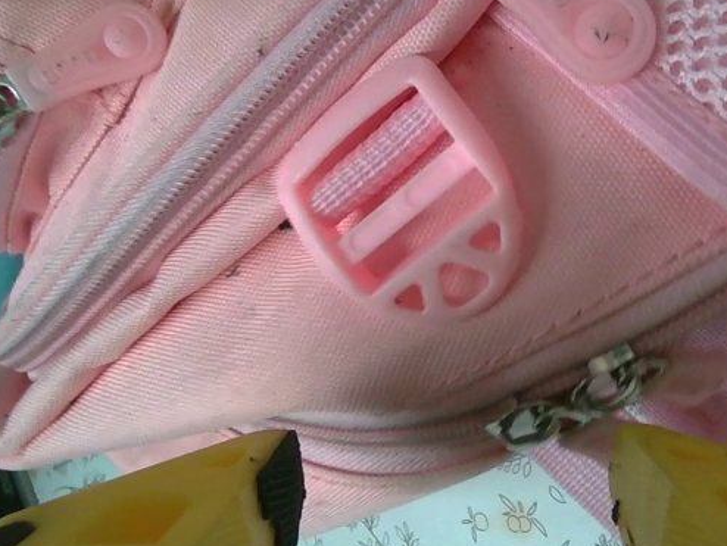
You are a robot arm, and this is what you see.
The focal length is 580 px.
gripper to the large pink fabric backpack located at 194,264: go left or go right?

Left

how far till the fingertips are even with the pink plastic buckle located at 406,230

About 14mm

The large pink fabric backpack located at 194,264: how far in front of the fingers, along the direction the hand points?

About 25mm

